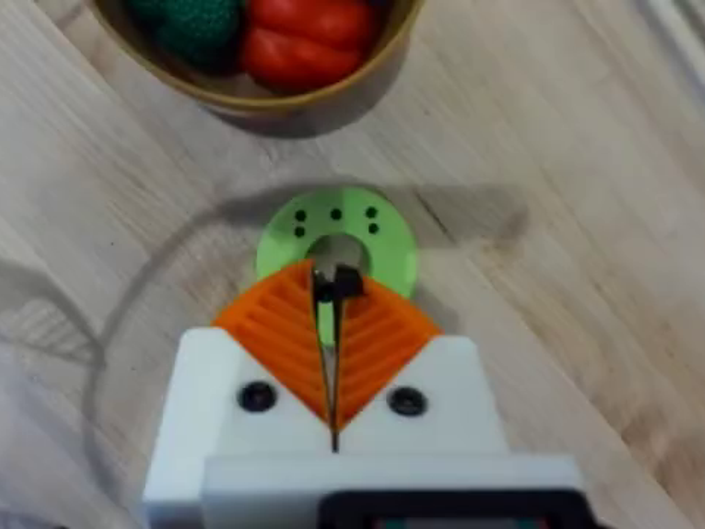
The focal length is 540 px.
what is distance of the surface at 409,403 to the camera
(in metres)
0.140
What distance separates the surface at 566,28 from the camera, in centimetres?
31.1
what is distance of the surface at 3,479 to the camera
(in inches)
11.8
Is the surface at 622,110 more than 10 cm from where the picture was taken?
Yes.
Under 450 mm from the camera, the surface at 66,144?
Yes.
